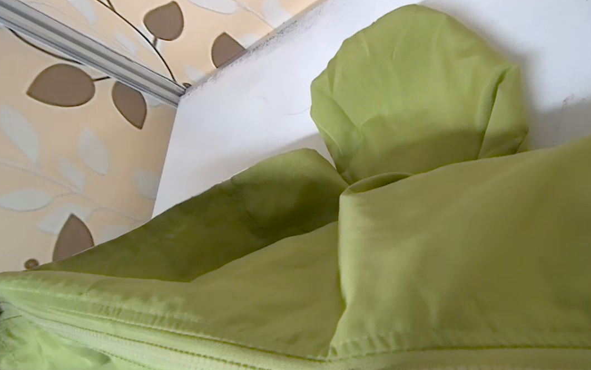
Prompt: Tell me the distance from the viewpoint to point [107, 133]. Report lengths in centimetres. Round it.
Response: Maybe 79 centimetres.

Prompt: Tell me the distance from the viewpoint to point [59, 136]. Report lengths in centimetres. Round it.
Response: Maybe 75 centimetres.

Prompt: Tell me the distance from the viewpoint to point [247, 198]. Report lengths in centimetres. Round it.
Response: Maybe 39 centimetres.

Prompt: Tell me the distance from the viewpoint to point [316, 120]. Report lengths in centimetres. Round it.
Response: Maybe 37 centimetres.

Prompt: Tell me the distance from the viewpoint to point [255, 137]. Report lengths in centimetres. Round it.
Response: Maybe 54 centimetres.

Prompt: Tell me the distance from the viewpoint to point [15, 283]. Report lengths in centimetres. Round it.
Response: Maybe 28 centimetres.

